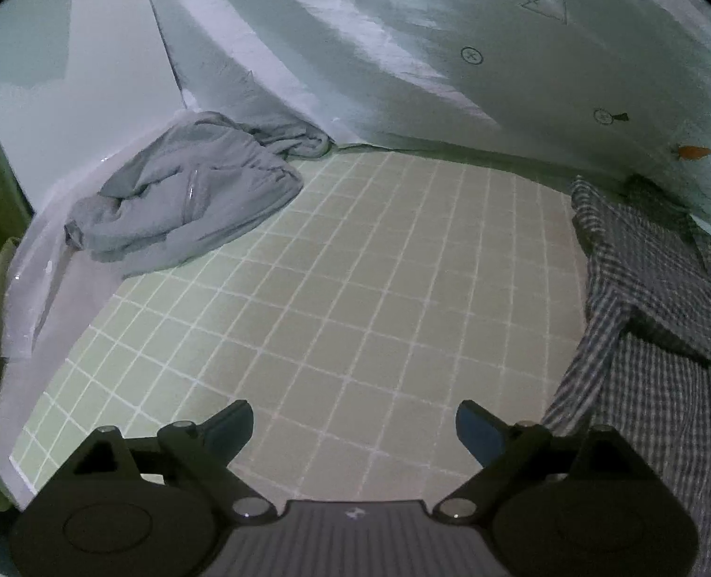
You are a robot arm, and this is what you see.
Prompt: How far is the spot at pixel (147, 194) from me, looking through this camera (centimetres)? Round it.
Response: 40

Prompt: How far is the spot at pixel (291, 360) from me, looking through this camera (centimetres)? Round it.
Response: 27

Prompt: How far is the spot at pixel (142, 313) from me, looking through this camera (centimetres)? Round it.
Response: 32

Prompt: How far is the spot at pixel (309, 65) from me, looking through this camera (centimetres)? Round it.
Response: 45

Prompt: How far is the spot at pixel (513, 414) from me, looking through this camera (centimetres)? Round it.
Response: 23

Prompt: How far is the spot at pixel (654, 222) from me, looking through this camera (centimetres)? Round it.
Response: 37

